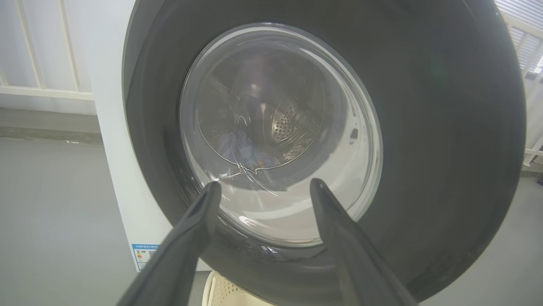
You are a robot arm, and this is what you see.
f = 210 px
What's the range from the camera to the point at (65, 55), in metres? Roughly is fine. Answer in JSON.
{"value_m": 0.81}
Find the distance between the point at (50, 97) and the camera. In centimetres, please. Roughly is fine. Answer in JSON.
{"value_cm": 91}
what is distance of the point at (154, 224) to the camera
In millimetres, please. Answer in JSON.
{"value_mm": 454}
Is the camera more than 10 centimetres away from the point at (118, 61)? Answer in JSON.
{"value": true}
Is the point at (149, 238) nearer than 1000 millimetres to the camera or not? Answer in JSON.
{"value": true}
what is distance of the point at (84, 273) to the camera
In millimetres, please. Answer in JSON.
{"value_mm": 465}
